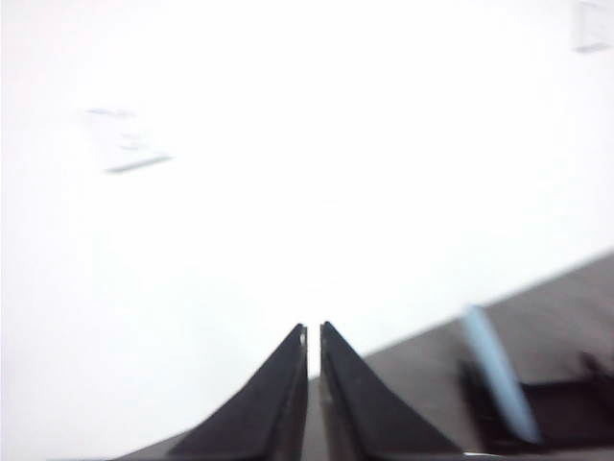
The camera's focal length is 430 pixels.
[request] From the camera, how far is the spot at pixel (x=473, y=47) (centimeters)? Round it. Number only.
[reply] 82
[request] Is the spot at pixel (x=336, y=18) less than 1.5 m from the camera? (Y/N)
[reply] Y
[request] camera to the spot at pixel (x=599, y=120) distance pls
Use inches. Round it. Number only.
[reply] 37
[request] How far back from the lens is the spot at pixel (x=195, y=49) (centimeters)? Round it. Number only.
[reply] 66
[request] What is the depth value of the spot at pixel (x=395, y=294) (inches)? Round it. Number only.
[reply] 34
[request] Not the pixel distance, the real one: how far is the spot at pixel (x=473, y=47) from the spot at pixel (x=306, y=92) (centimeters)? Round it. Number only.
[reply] 34
